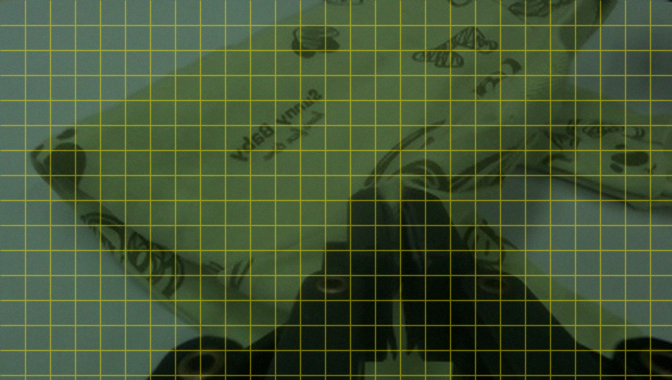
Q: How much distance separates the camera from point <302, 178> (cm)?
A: Maybe 15.2 cm.
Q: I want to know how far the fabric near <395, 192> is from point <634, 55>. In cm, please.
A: My estimate is 29.4 cm.
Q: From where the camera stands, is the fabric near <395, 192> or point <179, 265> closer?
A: I'd say the fabric near <395, 192>.
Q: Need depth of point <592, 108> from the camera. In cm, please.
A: Point <592, 108> sits about 23.9 cm away.
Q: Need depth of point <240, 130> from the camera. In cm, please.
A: It's 16.5 cm away.
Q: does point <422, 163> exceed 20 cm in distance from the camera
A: nope
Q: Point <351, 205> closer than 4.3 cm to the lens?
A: nope
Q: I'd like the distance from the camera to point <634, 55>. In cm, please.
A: About 29.0 cm from the camera.
